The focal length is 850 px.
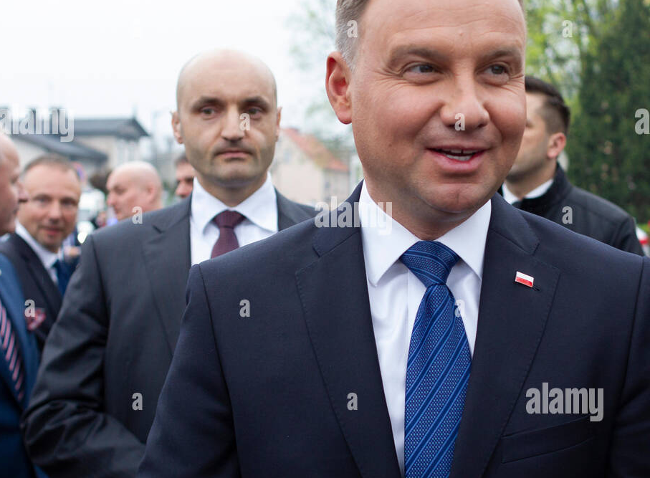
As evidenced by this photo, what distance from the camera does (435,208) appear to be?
173 centimetres

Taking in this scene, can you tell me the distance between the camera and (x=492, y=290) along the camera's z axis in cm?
176

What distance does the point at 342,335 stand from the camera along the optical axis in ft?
5.72

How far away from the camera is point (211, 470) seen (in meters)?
1.74

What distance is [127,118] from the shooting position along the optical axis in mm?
77537

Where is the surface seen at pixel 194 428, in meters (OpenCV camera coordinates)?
(-0.27, 0.39, 1.75)

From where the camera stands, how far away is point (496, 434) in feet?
5.33

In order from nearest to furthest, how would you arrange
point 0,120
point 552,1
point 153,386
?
point 153,386
point 0,120
point 552,1

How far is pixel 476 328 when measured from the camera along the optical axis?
5.73 ft

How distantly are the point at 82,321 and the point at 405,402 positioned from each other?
1.65 meters

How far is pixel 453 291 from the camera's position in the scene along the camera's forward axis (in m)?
1.82

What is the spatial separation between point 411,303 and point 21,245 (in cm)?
437

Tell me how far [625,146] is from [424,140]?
18803 mm

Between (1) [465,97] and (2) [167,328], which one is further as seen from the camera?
(2) [167,328]

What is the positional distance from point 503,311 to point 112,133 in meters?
73.5

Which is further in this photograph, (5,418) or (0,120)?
(0,120)

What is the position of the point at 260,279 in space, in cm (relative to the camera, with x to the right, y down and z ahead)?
(-14, 9, 184)

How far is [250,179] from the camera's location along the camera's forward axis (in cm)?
327

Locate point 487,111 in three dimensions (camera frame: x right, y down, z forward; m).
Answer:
(0.32, -0.25, 1.67)

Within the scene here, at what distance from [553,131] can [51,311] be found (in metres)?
3.21

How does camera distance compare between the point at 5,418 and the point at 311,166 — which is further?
the point at 311,166

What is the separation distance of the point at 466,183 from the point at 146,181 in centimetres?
600

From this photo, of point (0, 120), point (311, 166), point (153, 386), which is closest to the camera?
point (153, 386)
